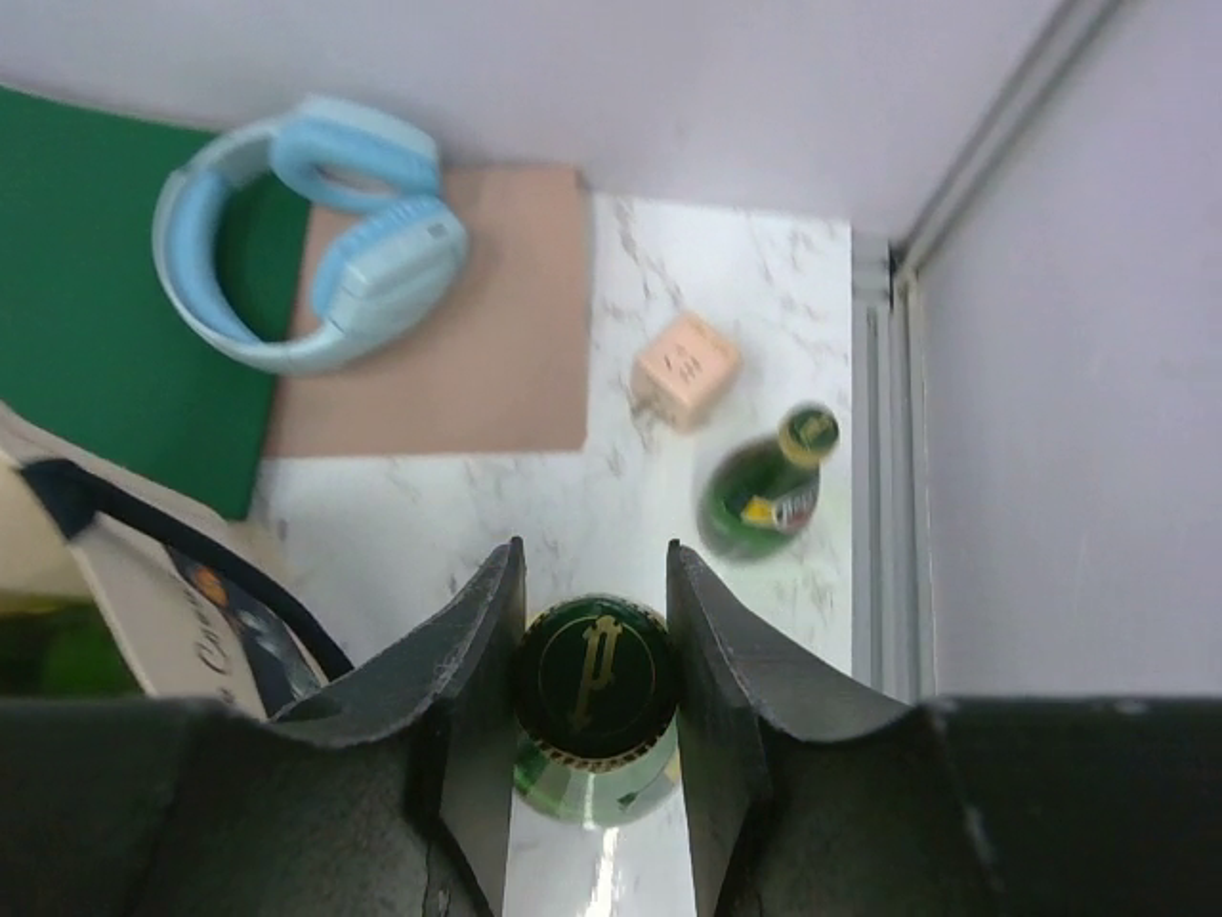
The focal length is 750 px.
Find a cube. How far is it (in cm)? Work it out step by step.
Location: (684, 369)
Opposite edges: (652, 411), (714, 329)
Span in pixels = √((714 - 652)² + (411 - 329)²) = 103 px
True span ≈ 7.3 cm
Distance = focal length × true span / span in pixels = 750 × 7.3 / 103 = 53.2 cm
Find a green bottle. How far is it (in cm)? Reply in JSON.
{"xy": [596, 679], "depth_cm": 11.6}
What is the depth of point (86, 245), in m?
0.538
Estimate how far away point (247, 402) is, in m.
0.532
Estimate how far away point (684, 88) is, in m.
0.519
